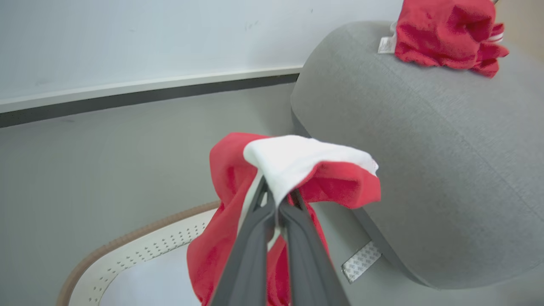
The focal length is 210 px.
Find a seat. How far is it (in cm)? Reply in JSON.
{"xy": [424, 127], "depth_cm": 32.0}
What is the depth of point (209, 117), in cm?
60.9
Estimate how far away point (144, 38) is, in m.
0.456
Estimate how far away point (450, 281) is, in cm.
33.3
